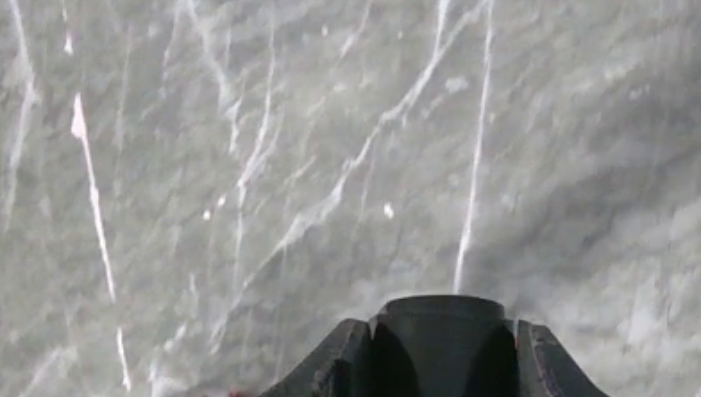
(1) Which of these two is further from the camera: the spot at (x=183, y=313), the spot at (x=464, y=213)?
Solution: The spot at (x=183, y=313).
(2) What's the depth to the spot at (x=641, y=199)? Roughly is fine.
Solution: 24 centimetres.
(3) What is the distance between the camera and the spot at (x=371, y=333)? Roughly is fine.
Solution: 14 centimetres.
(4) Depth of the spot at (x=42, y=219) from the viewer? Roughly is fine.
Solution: 42 centimetres.
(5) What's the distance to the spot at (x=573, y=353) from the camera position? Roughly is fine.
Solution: 26 centimetres.
